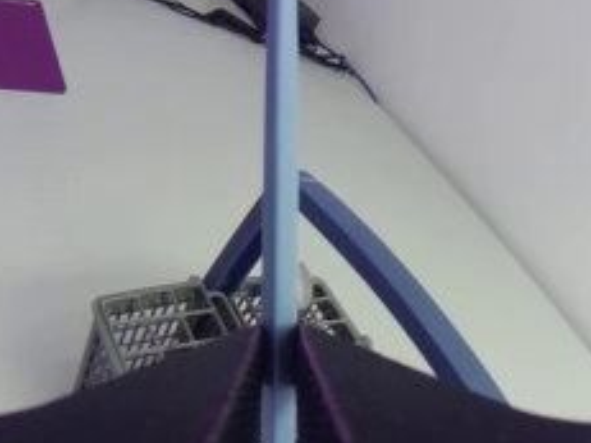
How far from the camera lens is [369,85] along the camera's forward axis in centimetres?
102.2

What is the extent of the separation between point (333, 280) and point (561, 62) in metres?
0.461

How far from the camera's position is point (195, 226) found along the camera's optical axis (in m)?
0.537

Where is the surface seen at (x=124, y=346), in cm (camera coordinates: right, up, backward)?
(-8.4, -6.3, -27.5)

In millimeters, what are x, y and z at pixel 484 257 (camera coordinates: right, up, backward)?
(251, -49, -746)

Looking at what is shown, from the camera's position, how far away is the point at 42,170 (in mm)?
493

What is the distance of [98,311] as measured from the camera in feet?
0.870

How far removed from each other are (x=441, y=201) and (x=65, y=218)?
0.537 m

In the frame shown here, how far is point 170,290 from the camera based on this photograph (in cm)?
29.2

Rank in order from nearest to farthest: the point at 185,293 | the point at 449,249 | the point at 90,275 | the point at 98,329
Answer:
the point at 98,329 < the point at 185,293 < the point at 90,275 < the point at 449,249

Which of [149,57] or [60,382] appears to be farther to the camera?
[149,57]

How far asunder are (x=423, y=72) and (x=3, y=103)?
2.149ft

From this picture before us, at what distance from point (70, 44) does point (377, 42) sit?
1.816ft

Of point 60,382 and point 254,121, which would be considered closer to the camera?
point 60,382

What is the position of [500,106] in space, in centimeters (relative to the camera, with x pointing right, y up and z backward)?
(30.4, 16.8, -81.3)

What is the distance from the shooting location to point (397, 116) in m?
0.975

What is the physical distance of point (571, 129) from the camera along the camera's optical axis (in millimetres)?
723

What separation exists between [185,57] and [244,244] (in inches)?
23.22

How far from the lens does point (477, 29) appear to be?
83.6 cm

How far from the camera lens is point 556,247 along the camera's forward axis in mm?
748

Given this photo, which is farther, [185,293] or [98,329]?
[185,293]

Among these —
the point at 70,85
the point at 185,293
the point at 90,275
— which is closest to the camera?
the point at 185,293

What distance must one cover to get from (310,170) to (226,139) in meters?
0.113
